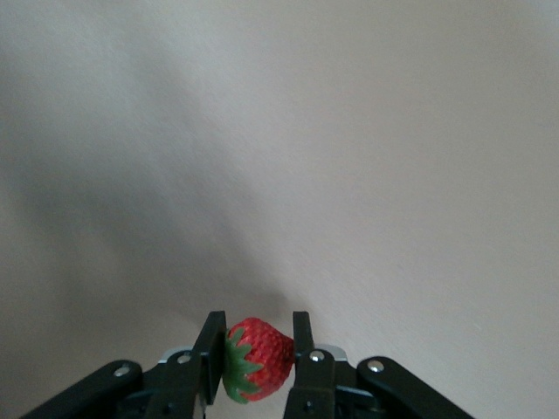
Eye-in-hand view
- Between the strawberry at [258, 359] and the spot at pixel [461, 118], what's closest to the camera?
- the strawberry at [258, 359]
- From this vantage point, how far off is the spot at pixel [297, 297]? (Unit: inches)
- approx. 7.4 in
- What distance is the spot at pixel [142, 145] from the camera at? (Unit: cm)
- approx. 20.1 cm
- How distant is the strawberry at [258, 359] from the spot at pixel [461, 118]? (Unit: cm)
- approx. 19.4 cm
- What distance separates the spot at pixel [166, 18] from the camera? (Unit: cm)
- approx. 22.2 cm
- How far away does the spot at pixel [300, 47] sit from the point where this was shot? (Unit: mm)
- approx. 224 mm
